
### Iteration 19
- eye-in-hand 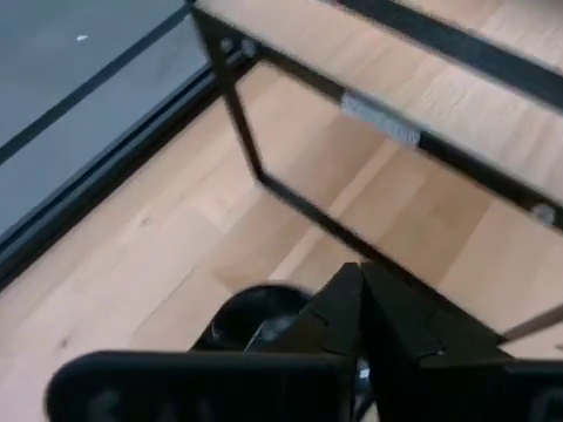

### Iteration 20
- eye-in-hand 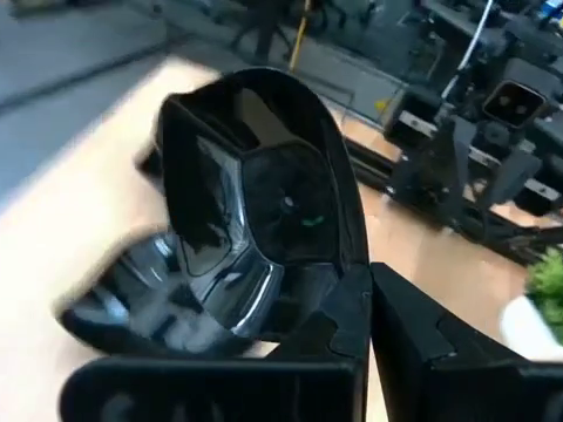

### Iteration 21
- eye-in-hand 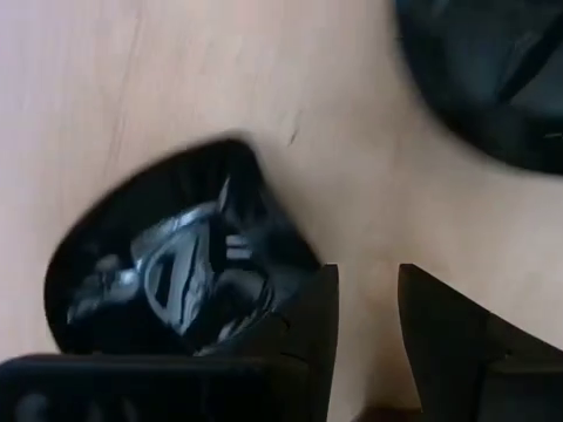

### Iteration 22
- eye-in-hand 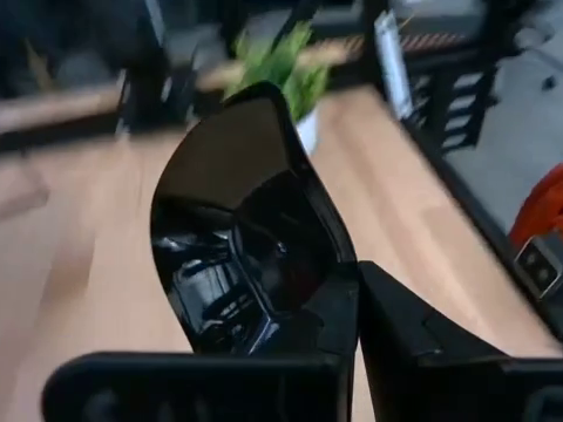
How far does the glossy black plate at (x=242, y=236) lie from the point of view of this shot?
14.0 cm, roughly.
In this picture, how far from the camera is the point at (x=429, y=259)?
Maybe 38.5 cm.
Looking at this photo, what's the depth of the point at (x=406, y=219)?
The depth is 42.7 cm.
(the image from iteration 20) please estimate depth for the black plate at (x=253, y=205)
Estimated at 15.1 cm.
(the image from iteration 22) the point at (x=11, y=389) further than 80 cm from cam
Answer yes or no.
No.
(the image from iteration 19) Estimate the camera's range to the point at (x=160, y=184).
The point at (x=160, y=184) sits about 31.1 cm away.
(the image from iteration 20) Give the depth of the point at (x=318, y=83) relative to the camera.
Estimated at 293.8 cm.
